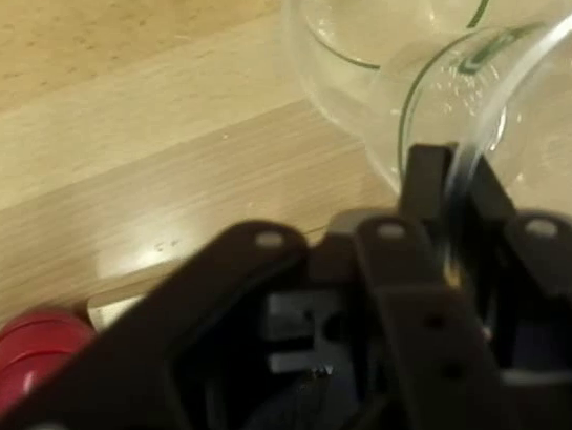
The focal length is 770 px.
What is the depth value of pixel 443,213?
It's about 13.7 centimeters away.

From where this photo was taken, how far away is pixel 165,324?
Close to 10.2 centimeters.

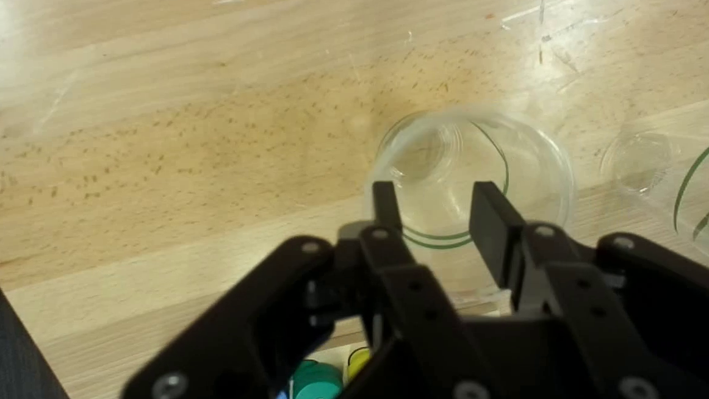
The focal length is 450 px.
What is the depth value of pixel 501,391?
It's about 6.8 centimeters away.

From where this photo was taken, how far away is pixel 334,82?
Close to 27.4 centimeters.

